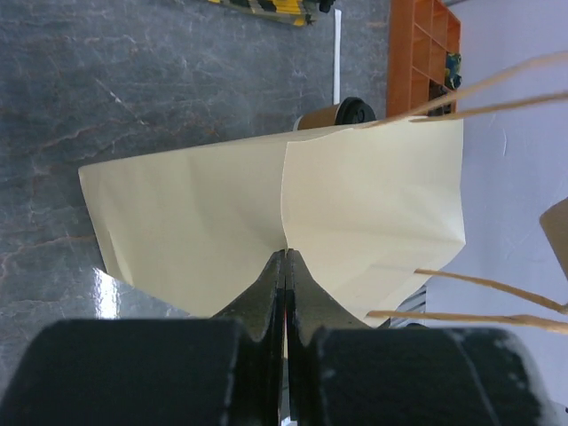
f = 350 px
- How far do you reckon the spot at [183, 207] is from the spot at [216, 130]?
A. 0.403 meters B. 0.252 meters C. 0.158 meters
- B.
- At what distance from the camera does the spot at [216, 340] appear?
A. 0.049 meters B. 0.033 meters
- B.
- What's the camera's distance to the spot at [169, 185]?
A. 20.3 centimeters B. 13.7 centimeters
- A.
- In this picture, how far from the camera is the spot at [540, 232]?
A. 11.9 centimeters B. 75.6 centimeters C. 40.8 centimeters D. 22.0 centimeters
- B.
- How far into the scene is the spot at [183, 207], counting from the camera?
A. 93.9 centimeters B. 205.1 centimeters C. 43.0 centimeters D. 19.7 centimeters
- D.
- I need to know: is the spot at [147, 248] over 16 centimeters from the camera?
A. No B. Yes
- B.
